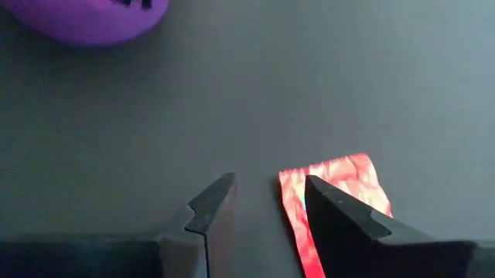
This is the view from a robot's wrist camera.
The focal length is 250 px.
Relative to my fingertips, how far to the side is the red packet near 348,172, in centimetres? 5.6 centimetres right.
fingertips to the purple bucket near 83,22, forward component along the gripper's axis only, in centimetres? Roughly 7.4 centimetres.
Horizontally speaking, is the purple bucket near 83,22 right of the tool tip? no
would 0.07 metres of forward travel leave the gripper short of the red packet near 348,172 no
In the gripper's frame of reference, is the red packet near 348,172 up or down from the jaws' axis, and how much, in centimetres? 2.4 centimetres down.
